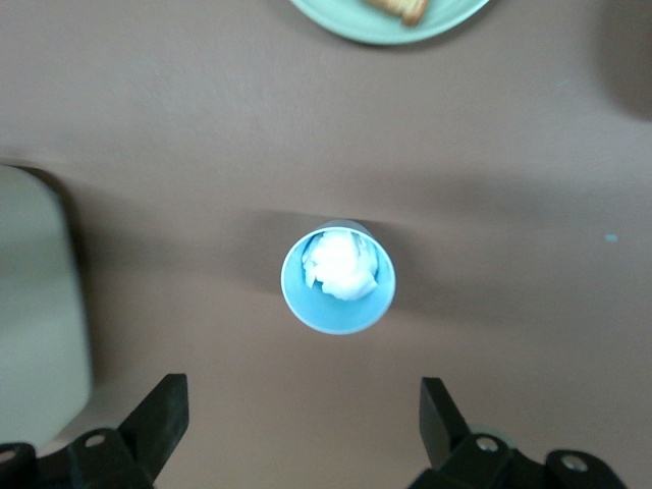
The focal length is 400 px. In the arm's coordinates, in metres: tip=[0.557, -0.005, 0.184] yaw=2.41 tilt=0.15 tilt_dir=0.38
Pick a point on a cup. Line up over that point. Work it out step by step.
Cup: pixel (329, 315)
Where the gripper would land: (329, 285)
Offset right in the picture ≈ 0.001 m
Offset up in the picture ≈ -0.018 m
Picture right, in the arm's axes = (cos(yaw), sin(yaw)) = (cos(2.41), sin(2.41)) = (-0.744, 0.668)
Picture up, in the arm's axes = (-sin(yaw), cos(yaw)) = (-0.668, -0.744)
Move = offset right · picture right + offset up · picture up = 0.001 · (-0.744, 0.668) + (-0.018) · (-0.668, -0.744) = (0.011, 0.014) m
Target = tip + move = (0.557, -0.005) + (0.011, 0.014) = (0.568, 0.009) m
Distance to move = √(0.011² + 0.014²) = 0.018 m
Lined up before the move (within 0.02 m)? 0.018 < 0.02, so yes
